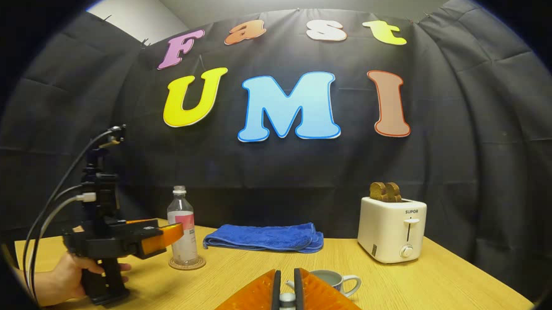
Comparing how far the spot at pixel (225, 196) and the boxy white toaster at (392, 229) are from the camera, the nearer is the boxy white toaster at (392, 229).
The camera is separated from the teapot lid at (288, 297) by 89 mm.
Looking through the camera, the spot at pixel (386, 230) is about 358 mm away.
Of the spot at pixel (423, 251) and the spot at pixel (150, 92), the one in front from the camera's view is the spot at pixel (423, 251).
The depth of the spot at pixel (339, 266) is 364 mm.
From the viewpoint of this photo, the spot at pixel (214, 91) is 740 mm away.
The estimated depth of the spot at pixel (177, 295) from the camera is 221 mm.
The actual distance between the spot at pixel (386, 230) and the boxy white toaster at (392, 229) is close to 17 mm.
